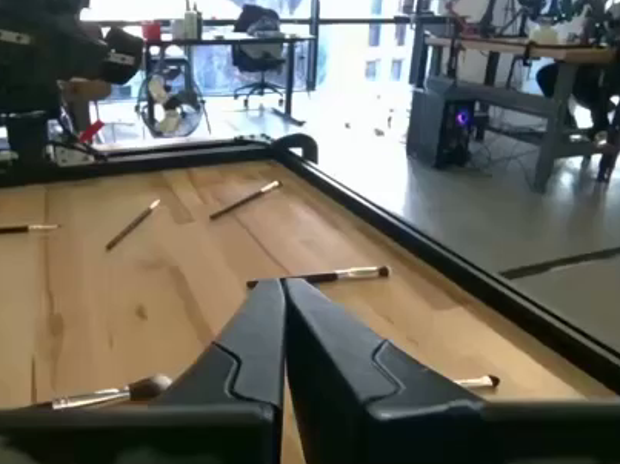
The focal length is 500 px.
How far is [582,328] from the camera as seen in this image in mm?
407

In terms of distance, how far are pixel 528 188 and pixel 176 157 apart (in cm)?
301.8

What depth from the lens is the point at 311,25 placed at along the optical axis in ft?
15.55

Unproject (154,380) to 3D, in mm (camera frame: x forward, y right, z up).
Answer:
(322, -103, -98)

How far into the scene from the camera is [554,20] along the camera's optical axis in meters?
3.30

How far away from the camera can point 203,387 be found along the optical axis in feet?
0.20

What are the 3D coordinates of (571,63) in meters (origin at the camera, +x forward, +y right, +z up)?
(3.004, 1.454, 0.950)

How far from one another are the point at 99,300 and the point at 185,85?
413.8cm

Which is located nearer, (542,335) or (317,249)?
(542,335)

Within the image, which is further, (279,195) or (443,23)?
(443,23)

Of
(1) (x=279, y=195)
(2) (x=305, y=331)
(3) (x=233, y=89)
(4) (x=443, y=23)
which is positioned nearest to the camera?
(2) (x=305, y=331)

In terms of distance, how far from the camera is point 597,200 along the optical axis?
10.466 ft

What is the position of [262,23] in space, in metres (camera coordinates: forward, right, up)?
(4.546, -0.448, 1.915)

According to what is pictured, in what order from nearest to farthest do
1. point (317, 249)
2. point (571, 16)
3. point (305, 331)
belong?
point (305, 331), point (317, 249), point (571, 16)

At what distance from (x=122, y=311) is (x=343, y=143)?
381.3 centimetres

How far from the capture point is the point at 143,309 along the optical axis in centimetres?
40.8

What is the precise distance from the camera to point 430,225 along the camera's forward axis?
2.70 metres

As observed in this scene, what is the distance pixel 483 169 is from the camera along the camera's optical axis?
362.9cm

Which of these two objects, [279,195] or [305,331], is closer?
[305,331]

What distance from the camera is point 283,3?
463.0 centimetres

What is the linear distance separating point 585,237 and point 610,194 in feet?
2.72

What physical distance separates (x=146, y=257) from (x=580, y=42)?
334.1 centimetres

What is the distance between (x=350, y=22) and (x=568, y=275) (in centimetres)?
334.3
